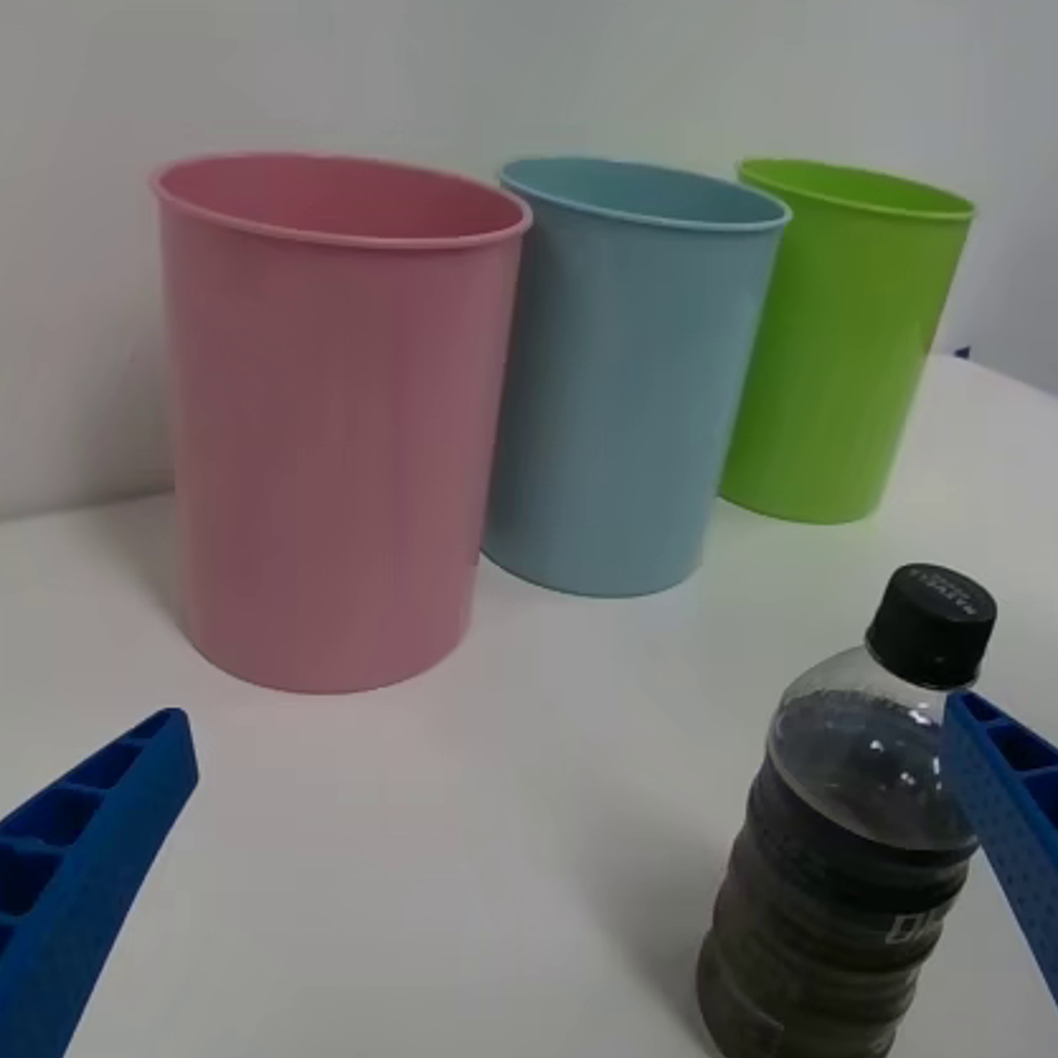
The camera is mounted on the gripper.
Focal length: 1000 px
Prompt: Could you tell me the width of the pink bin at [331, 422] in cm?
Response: 14.4 cm

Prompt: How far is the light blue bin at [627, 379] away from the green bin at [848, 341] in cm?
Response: 19.2 cm

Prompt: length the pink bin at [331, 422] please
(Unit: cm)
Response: 27.1 cm

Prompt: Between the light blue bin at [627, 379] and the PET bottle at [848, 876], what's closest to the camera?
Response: the PET bottle

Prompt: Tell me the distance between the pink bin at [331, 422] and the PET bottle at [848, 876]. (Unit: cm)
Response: 25.8 cm

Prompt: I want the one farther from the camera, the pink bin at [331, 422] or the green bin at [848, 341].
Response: the green bin

